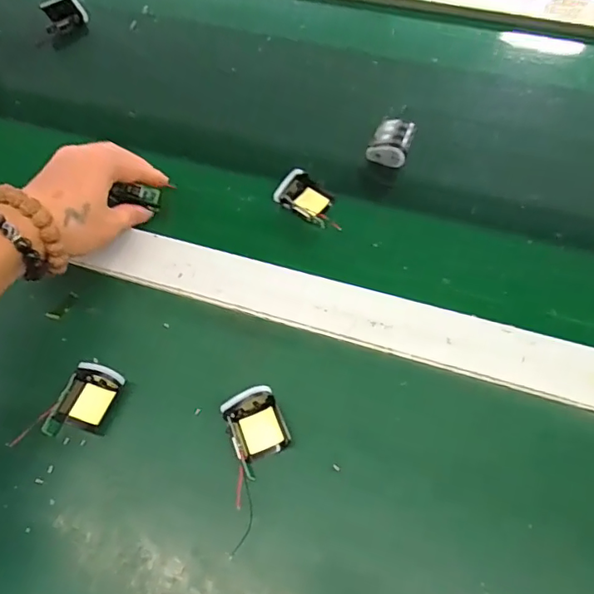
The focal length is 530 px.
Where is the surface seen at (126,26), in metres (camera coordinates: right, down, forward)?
(-0.201, -0.318, 0.627)

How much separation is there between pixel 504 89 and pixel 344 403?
38.8 centimetres

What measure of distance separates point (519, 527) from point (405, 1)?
559 millimetres

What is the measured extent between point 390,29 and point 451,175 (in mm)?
214

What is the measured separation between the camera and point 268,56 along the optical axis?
0.58m

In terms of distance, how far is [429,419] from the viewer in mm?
365

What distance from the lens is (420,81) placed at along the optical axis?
57.4cm

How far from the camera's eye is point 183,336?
0.40m

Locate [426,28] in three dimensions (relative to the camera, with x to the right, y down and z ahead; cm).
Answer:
(14.3, -29.8, 59.2)

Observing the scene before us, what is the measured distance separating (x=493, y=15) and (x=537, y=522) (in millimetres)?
529

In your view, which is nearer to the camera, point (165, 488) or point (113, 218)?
point (165, 488)

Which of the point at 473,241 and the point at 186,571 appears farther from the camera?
the point at 473,241

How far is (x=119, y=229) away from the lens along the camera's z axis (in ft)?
1.39

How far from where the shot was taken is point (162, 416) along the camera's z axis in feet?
1.22

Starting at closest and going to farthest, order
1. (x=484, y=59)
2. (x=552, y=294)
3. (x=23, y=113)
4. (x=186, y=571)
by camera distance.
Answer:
(x=186, y=571)
(x=552, y=294)
(x=484, y=59)
(x=23, y=113)

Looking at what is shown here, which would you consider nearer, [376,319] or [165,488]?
[165,488]

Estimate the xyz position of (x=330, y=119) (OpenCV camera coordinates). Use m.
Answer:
(0.036, -0.189, 0.569)

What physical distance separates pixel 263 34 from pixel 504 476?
1.674ft

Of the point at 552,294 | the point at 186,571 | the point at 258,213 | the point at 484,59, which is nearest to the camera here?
the point at 186,571

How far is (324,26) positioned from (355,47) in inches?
1.79

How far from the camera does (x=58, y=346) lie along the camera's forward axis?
0.40 m

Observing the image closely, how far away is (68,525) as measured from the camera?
0.34 metres

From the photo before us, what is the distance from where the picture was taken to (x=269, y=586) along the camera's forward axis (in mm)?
315
